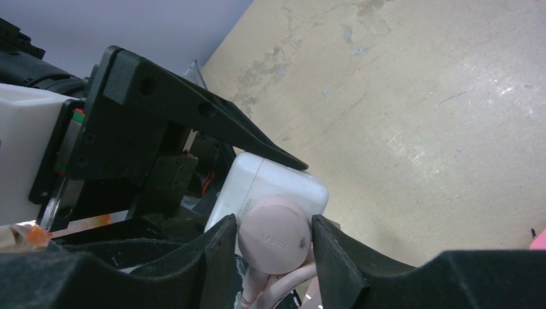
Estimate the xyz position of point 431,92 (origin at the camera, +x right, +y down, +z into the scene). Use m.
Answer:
(0.165, -0.071, 0.299)

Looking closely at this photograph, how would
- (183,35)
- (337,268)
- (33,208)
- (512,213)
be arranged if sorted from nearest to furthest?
(337,268) → (33,208) → (512,213) → (183,35)

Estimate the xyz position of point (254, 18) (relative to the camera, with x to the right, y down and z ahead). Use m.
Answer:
(-0.048, -0.285, 0.566)

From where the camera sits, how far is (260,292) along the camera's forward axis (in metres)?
0.143

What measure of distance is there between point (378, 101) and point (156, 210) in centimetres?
27.3

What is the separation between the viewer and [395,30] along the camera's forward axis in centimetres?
34.7

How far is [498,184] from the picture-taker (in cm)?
24.0

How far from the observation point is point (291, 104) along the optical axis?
43.0 centimetres

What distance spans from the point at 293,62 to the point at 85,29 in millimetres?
420

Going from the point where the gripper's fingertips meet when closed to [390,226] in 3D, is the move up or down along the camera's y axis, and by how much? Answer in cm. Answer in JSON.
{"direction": "down", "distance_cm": 4.4}

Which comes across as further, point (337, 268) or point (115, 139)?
point (115, 139)

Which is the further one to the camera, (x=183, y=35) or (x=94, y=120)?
(x=183, y=35)

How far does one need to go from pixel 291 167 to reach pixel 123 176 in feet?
0.312

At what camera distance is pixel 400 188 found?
29.3cm

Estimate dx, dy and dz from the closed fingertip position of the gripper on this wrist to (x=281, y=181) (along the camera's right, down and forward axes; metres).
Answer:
(0.003, -0.013, 0.004)

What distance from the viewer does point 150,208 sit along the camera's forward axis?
179 mm

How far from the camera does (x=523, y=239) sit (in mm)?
221

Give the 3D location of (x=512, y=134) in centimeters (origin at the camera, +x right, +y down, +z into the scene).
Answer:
(20.7, -2.1, 24.4)

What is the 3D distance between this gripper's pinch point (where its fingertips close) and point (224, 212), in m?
0.029

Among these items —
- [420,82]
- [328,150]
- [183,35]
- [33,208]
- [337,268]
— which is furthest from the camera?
[183,35]

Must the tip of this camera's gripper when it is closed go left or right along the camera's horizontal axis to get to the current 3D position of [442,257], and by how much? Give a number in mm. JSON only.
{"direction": "right", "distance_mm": 22}

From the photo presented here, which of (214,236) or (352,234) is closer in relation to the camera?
(214,236)

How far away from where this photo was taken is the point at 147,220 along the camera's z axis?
0.557 ft

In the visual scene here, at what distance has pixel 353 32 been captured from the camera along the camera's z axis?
0.391 m

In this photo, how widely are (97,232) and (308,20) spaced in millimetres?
438

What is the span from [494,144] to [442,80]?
0.284 feet

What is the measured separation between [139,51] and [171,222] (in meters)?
0.566
